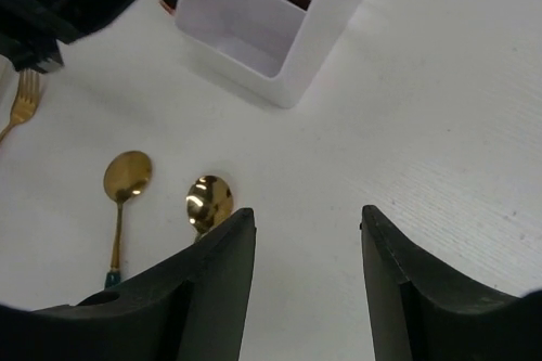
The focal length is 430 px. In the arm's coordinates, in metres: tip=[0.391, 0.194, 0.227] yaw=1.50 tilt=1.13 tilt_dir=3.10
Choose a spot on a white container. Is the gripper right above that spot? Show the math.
White container: pixel (249, 36)
Going straight down, the gripper lands at: (335, 247)
Offset right in the picture ≈ -0.069 m
Offset up in the picture ≈ 0.175 m
Picture right, in the arm's axes = (cos(yaw), sin(yaw)) = (cos(1.50), sin(1.50)) = (0.071, 0.997)
Picture up, in the arm's axes = (-sin(yaw), cos(yaw)) = (-0.997, 0.071)
Move = offset right * picture right + offset up * picture up = -0.069 * (0.071, 0.997) + 0.175 * (-0.997, 0.071) = (-0.179, -0.056) m
Target = tip + move = (0.391, 0.194) + (-0.179, -0.056) = (0.212, 0.138) m
Distance to move = sqrt((-0.179)^2 + (-0.056)^2) = 0.188 m
Lined up (within 0.02 m)? 0.188 >= 0.02, so no
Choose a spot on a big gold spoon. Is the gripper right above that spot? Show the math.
Big gold spoon: pixel (208, 201)
Going straight down, the gripper lands at: (335, 247)
Offset right in the picture ≈ -0.102 m
Offset up in the picture ≈ 0.038 m
Picture right, in the arm's axes = (cos(yaw), sin(yaw)) = (cos(1.50), sin(1.50)) = (0.071, 0.997)
Picture up, in the arm's axes = (-sin(yaw), cos(yaw)) = (-0.997, 0.071)
Move = offset right * picture right + offset up * picture up = -0.102 * (0.071, 0.997) + 0.038 * (-0.997, 0.071) = (-0.045, -0.099) m
Target = tip + move = (0.391, 0.194) + (-0.045, -0.099) = (0.346, 0.095) m
Distance to move = sqrt((-0.045)^2 + (-0.099)^2) = 0.109 m
Lined up (within 0.02 m)? 0.109 >= 0.02, so no
